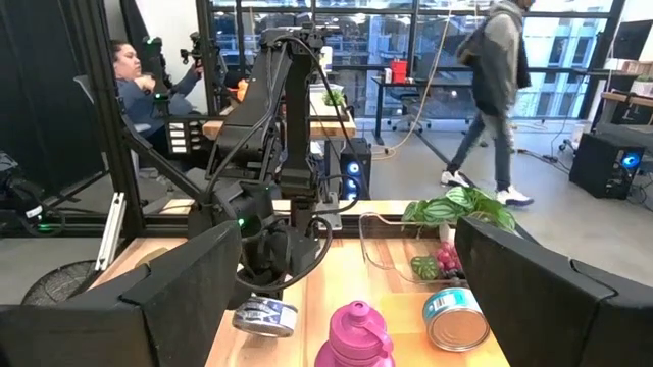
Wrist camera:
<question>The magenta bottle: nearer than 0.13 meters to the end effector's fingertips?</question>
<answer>No</answer>
